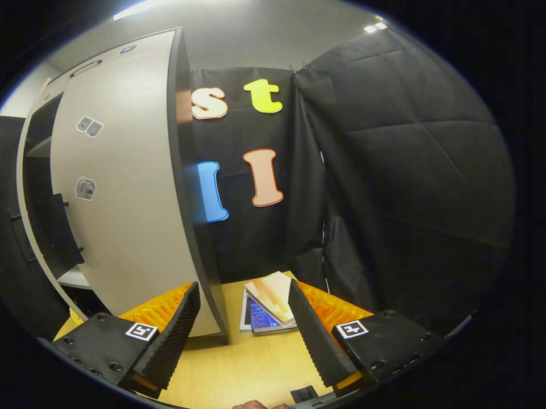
Query: the depth at pixel x=314, y=166?
Result: approx. 0.917 metres
Query: Give the depth of pixel x=206, y=316 relative to the camera.
Result: approx. 0.318 metres
Query: Compared with pixel x=139, y=284, is pixel x=185, y=326 closer to the camera?
Result: yes
